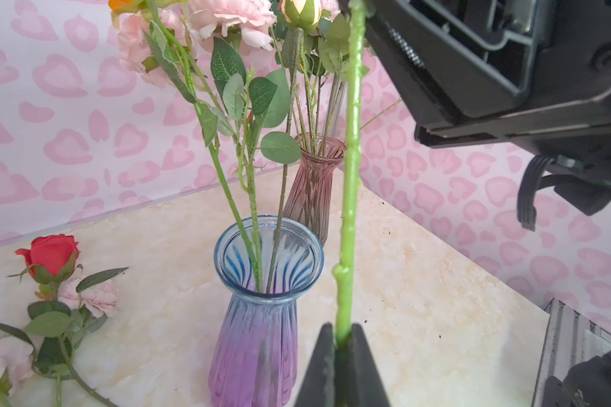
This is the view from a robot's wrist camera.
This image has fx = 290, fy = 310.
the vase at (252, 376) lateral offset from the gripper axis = 4 inches to the left
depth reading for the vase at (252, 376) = 12 inches
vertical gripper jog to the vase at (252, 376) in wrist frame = 9 inches down
